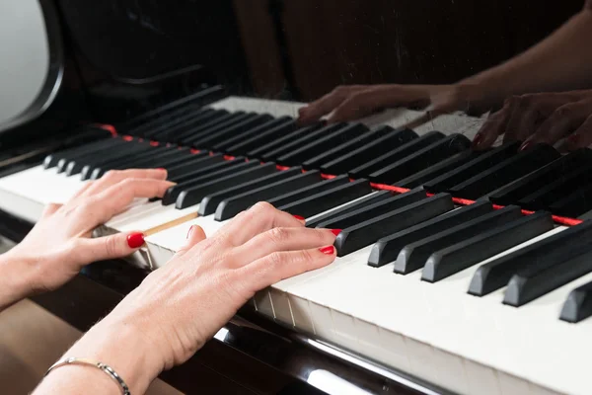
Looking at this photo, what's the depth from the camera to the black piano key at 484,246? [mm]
Maybe 693 mm.
